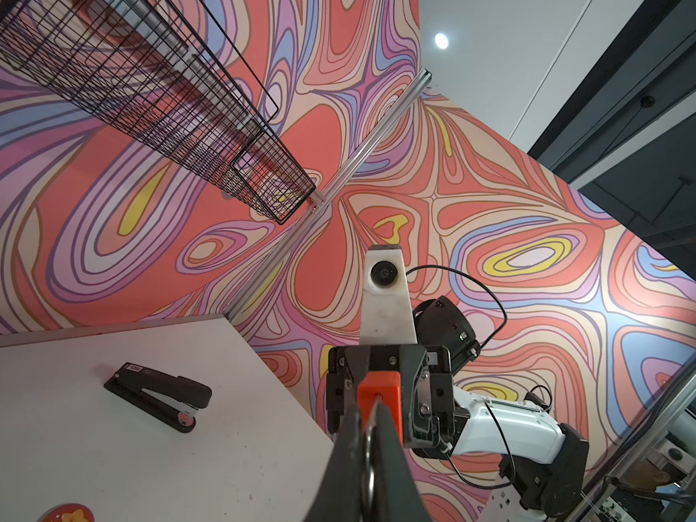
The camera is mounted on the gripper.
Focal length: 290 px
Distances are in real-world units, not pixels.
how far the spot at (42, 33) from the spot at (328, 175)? 25.4 inches
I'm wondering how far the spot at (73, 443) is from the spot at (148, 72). 18.0 inches
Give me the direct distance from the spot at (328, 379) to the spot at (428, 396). 3.1 inches
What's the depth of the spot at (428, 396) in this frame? 8.6 inches
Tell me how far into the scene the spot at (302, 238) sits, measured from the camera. 37.6 inches
